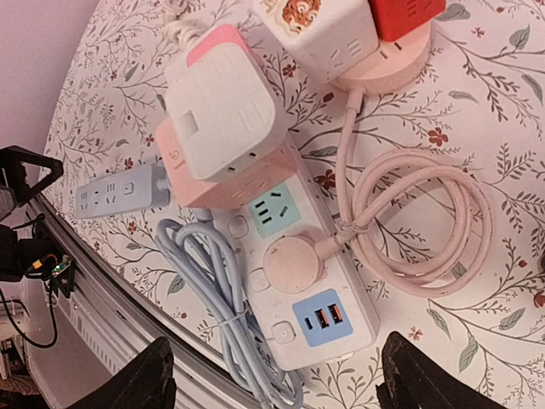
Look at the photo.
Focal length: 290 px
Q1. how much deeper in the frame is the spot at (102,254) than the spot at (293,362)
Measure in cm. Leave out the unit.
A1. 15.5

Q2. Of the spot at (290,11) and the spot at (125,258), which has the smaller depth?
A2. spot at (290,11)

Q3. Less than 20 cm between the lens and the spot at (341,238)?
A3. yes

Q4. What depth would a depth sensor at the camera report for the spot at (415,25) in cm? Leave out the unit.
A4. 15.8

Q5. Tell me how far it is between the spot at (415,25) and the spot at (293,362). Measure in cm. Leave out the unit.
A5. 25.2

